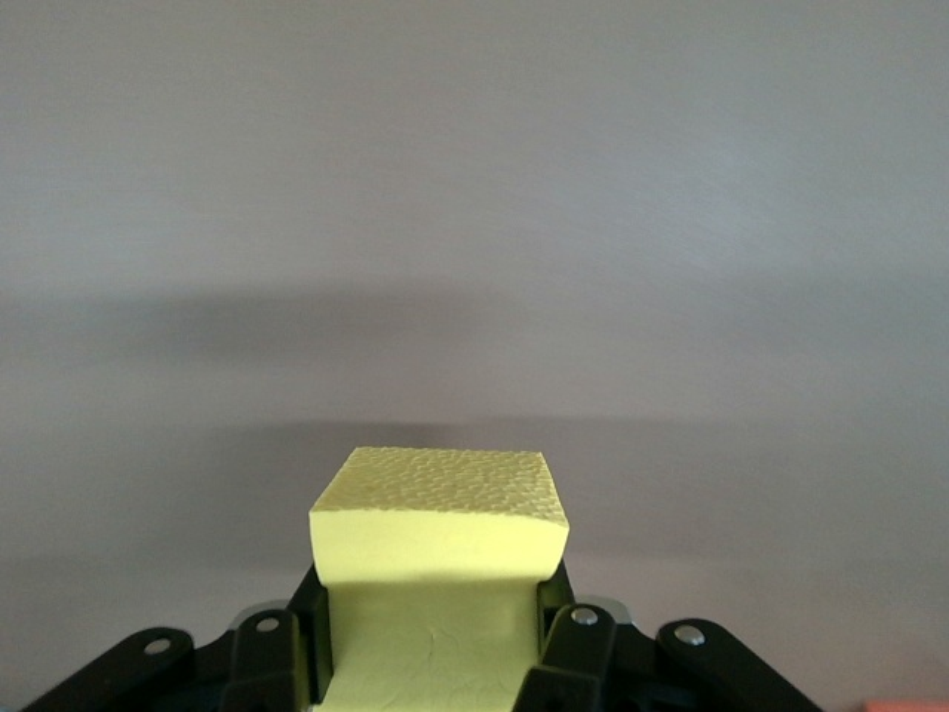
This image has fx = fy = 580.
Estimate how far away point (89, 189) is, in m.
0.23
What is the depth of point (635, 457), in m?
0.25
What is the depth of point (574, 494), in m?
0.26
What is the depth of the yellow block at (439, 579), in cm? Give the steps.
Physical span ≈ 5.1 cm
Endpoints: (321, 579), (544, 579)
Span in the image = 544 - 321 = 223 px
Distance = focal length · physical span / span in the image = 580 · 5.1 / 223 = 13.3 cm
